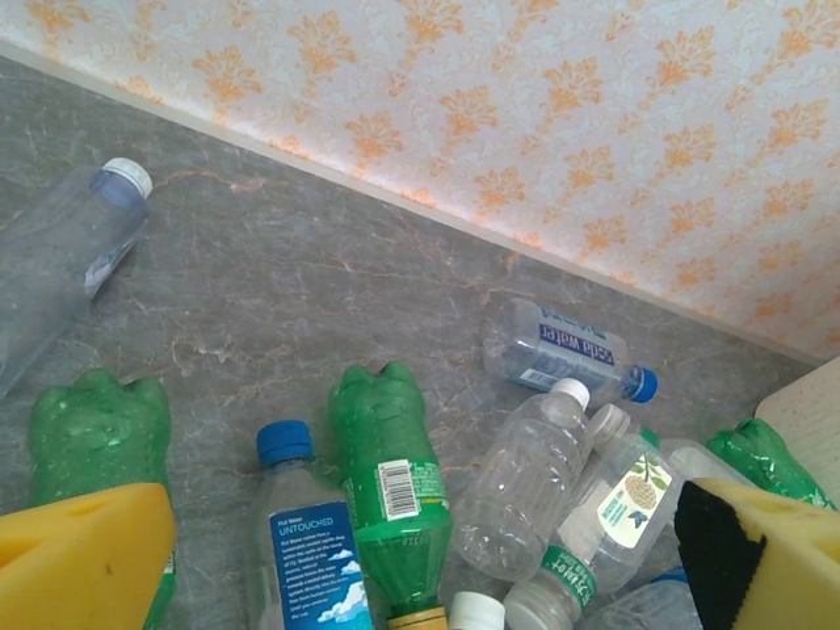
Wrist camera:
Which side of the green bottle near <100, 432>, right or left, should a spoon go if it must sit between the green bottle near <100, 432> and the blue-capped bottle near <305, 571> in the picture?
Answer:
right
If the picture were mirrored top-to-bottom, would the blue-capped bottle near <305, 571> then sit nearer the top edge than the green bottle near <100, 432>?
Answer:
yes
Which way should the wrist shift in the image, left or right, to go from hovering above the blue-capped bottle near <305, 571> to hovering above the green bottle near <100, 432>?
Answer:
left
